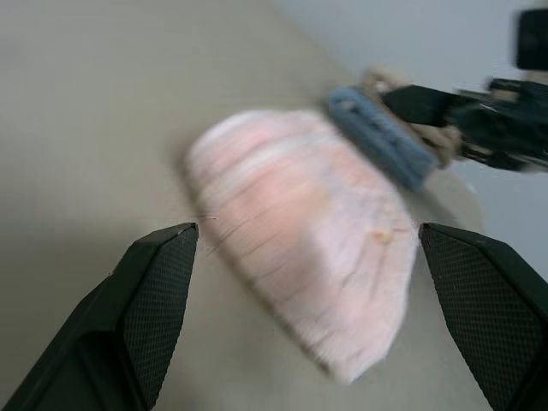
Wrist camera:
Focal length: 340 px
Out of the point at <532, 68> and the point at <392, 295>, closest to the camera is the point at <392, 295>.
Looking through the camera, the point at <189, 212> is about 150mm away.
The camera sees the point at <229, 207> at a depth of 152mm.
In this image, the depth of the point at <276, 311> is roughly 146mm.
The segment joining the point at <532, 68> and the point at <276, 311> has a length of 251mm.
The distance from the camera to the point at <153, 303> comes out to 70mm.
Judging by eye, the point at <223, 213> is 152mm from the camera.
